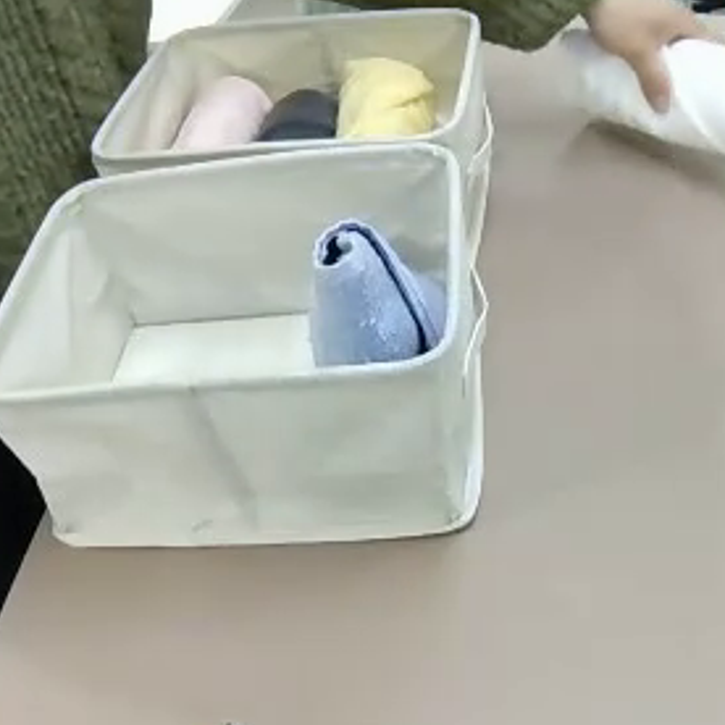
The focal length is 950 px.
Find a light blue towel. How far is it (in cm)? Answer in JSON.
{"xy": [379, 311], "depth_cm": 48.9}
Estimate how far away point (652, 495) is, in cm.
58.3
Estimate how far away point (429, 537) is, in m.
0.580
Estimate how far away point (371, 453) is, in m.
0.524
